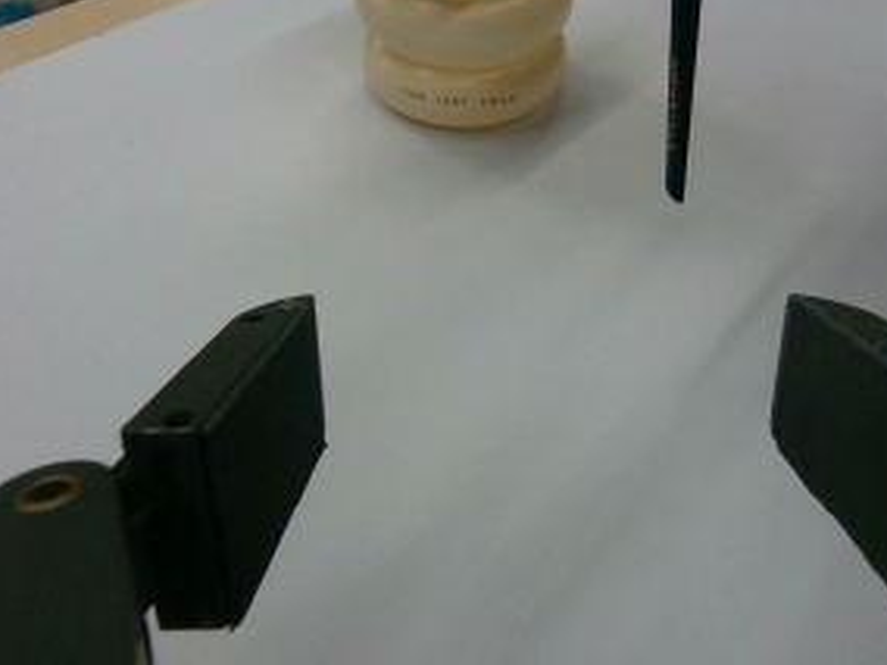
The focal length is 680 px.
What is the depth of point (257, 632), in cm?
18.1
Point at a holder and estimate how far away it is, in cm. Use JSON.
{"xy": [466, 17], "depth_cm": 28.3}
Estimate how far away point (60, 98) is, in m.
0.34
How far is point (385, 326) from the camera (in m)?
0.25
